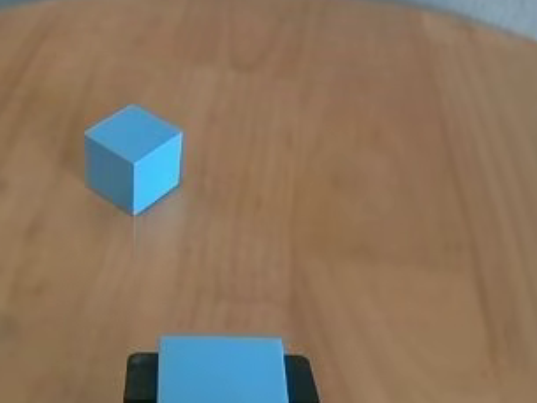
the light blue building block at pixel 136,148 span across - 4.8 centimeters.
camera depth of the light blue building block at pixel 136,148 - 28.9 centimeters.
